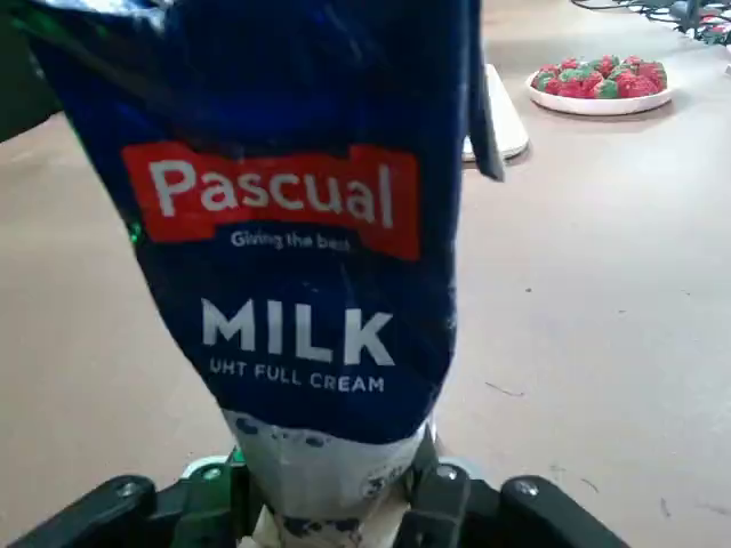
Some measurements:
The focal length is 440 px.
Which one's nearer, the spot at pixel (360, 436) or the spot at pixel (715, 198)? spot at pixel (360, 436)
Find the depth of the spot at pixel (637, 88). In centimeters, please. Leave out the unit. 51.5
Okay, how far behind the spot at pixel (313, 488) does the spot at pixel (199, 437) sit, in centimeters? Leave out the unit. 13.9
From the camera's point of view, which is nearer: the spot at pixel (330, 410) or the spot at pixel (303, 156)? spot at pixel (303, 156)
